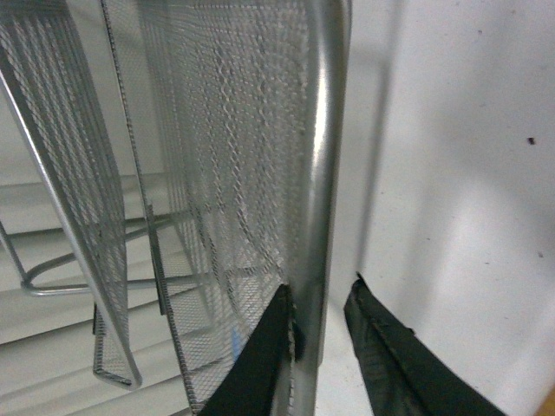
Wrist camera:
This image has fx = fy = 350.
less depth (the point at <77, 344> vs the point at <360, 359>): the point at <360, 359>
Euclidean distance the point at <77, 344> to the point at <517, 76>: 0.66 metres
front-most of the point at <512, 347>, the point at <414, 178>: the point at <512, 347>
distance from camera to the point at <517, 76>: 0.12 metres
depth reading for the point at <297, 278>: 0.09 metres
dist the point at <424, 193> to the point at <414, 178>: 0.01 metres
the point at <424, 193> depth (from camera): 0.17 metres
